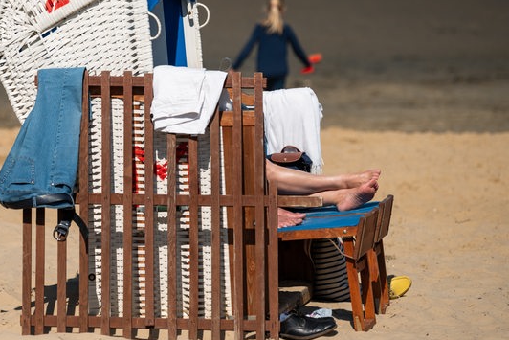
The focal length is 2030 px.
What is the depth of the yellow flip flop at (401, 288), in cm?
1391.4
